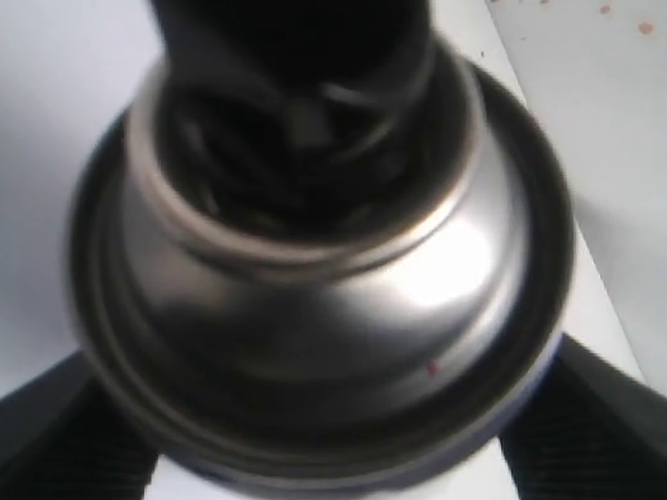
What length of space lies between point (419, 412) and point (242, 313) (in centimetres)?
2.6

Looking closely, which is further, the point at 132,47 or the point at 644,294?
the point at 644,294

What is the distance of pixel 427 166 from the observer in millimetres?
76

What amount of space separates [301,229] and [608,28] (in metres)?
0.360

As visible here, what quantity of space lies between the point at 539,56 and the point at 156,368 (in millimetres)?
380

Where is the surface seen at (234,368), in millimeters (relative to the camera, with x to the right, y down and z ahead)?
(-13, 15, 80)

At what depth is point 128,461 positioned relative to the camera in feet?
0.343

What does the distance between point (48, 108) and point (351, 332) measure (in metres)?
0.131

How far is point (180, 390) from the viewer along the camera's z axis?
8.2cm

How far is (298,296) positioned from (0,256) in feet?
0.365

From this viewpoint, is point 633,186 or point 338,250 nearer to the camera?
point 338,250

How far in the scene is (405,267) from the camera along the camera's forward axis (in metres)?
0.077

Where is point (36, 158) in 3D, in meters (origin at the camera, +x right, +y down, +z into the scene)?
(-0.079, -0.024, 0.164)

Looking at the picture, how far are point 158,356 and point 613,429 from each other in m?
0.059

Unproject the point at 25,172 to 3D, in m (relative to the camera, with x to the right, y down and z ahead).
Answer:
(-0.080, -0.020, 0.162)

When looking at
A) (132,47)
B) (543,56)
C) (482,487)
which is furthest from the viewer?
(543,56)

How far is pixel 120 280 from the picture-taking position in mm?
84

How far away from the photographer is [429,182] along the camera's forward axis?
0.249ft

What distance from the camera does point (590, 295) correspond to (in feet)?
1.494

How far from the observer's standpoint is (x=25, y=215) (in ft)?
0.527

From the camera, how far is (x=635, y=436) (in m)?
0.080

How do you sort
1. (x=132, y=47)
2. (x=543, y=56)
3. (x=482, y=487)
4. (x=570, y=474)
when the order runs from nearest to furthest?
(x=570, y=474)
(x=132, y=47)
(x=482, y=487)
(x=543, y=56)

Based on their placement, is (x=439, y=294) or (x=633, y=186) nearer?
(x=439, y=294)
